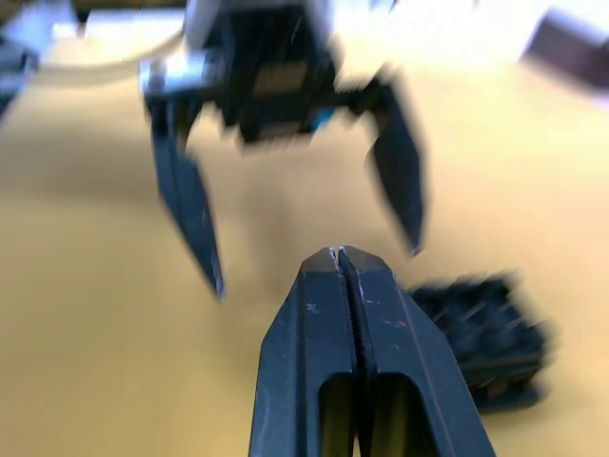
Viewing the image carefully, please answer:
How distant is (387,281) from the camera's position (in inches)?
2.86

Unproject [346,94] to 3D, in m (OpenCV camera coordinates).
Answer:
(0.021, -0.062, 0.176)

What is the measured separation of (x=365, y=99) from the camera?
18.2cm

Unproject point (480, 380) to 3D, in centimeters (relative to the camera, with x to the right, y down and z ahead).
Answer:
(7.3, 6.3, 15.3)

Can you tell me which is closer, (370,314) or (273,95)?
(370,314)

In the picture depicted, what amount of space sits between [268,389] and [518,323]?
142mm

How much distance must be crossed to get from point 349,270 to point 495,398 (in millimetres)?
124

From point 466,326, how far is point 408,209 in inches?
2.21

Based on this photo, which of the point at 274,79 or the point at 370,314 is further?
the point at 274,79

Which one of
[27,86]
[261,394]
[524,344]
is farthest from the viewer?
[27,86]

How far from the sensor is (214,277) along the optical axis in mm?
150

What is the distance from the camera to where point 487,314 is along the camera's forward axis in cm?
16.1

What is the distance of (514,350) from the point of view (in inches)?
5.97

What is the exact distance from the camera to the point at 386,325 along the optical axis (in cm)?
6.4

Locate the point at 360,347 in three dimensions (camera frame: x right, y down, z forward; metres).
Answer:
(0.009, 0.020, 0.062)

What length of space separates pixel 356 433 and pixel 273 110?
142 mm

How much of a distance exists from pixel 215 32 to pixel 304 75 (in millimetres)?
39

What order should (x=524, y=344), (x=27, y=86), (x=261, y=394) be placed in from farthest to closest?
(x=27, y=86)
(x=524, y=344)
(x=261, y=394)

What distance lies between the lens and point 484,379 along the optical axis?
0.501ft

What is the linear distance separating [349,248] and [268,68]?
9.6 centimetres

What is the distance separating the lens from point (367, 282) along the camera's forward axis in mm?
72

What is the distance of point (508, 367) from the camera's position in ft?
0.492

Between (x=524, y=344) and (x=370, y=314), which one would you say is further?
(x=524, y=344)
